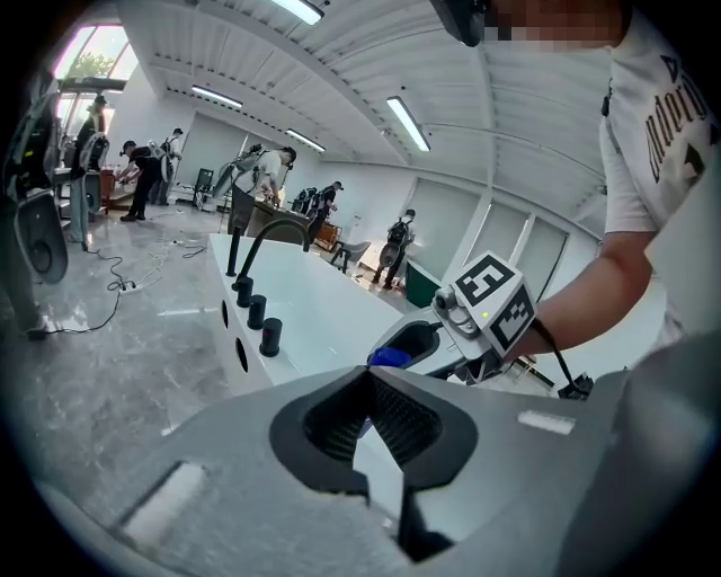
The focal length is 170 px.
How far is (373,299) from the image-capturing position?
0.977 meters

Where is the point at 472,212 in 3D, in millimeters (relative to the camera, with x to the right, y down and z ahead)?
(2321, -1553, 3080)

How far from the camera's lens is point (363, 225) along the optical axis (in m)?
4.435

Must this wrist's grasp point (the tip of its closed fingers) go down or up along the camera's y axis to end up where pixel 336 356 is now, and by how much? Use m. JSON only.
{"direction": "down", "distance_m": 0.148}

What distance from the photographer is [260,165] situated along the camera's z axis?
60.07 inches

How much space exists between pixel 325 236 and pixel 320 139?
8.729ft

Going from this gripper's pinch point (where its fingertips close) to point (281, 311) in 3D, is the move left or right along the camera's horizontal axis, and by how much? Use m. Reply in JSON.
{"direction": "left", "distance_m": 0.284}

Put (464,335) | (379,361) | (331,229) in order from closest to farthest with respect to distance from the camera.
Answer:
(464,335)
(379,361)
(331,229)

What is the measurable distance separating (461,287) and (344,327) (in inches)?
19.59

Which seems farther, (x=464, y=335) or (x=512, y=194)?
(x=512, y=194)

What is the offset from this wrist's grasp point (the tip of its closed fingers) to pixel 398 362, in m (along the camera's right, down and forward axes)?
(0.032, 0.034, 0.072)

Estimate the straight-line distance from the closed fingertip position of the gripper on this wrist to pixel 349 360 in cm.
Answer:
39.2

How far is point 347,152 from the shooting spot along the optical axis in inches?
161.49

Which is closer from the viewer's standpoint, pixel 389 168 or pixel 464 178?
pixel 464 178

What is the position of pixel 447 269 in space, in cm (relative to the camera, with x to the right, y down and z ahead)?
(178.6, -33.3, 335.7)

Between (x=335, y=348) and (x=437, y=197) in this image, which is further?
(x=437, y=197)

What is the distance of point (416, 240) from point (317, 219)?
92.87 inches

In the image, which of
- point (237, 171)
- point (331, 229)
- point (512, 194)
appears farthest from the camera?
point (331, 229)

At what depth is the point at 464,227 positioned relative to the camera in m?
3.208

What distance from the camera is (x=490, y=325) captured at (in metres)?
0.129

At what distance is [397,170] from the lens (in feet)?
12.459

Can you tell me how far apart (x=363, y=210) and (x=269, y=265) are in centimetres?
411.3

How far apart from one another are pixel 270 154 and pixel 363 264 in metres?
2.979

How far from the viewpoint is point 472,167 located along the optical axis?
8.471 ft

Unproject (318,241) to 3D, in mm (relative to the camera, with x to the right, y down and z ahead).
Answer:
(-1240, -1229, 4584)

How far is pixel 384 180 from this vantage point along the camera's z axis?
3998mm

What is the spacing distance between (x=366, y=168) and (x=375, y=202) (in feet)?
3.774
